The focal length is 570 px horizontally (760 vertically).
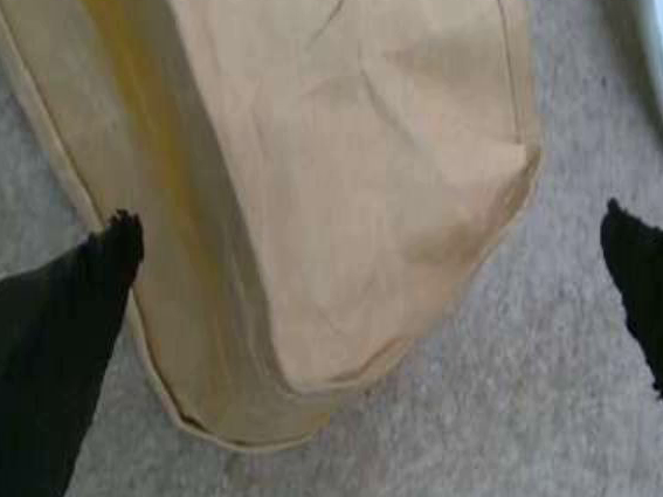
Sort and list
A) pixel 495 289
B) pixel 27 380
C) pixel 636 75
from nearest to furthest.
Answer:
pixel 27 380 < pixel 495 289 < pixel 636 75

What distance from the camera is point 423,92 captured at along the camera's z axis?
0.442 ft

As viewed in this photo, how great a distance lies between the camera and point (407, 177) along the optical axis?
129 mm

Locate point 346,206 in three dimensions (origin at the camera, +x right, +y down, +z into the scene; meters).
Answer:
(0.003, -0.007, 0.117)

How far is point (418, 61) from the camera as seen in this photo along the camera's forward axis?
13.5cm

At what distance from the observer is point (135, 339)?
158mm

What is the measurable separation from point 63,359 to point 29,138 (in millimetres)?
81

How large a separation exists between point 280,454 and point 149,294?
2.34 inches

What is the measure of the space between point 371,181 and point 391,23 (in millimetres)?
30

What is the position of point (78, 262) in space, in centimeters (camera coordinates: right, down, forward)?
(-4.4, 0.2, 9.9)

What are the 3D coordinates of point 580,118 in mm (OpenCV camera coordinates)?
(128, -50, 293)

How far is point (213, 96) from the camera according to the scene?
0.337 ft

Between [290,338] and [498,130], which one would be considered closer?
[290,338]

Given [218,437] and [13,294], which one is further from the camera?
[218,437]

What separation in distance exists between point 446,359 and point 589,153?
0.438 ft

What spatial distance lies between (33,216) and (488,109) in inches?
4.78

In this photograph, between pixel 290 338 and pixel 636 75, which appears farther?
pixel 636 75

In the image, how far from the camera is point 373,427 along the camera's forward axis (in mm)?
201

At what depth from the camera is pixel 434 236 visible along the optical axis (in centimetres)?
13.4

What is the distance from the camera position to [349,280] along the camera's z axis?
0.376ft

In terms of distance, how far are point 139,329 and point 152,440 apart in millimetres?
24

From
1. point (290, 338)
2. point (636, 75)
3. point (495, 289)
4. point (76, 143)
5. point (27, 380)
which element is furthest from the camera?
point (636, 75)

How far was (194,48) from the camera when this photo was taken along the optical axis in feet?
0.336
